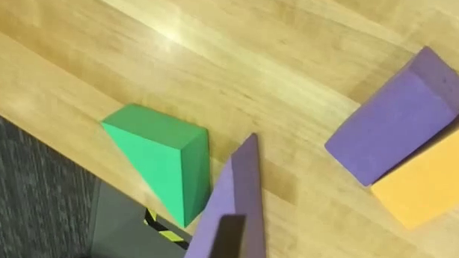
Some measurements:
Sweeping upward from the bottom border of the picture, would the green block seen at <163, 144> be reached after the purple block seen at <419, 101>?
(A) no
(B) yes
(A) no
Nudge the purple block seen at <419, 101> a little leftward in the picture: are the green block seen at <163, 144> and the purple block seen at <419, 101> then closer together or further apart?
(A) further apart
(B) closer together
(B) closer together
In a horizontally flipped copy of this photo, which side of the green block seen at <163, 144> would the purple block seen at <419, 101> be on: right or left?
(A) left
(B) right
(A) left
